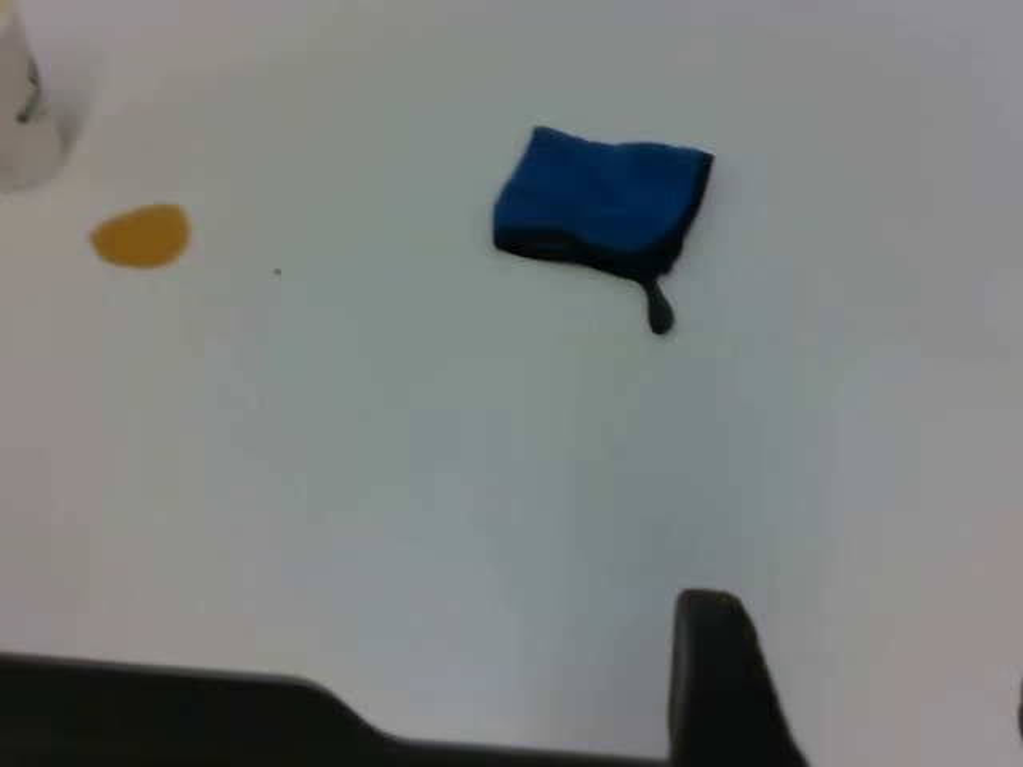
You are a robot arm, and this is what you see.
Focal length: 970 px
An arrow drawn on the photo from the stain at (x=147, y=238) to the blue rag points which way horizontally, left or right? Answer in JSON.
Answer: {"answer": "right"}
In standard pixel coordinates, does the blue rag have a smaller x-coordinate than the stain? Answer in JSON.
Answer: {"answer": "no"}
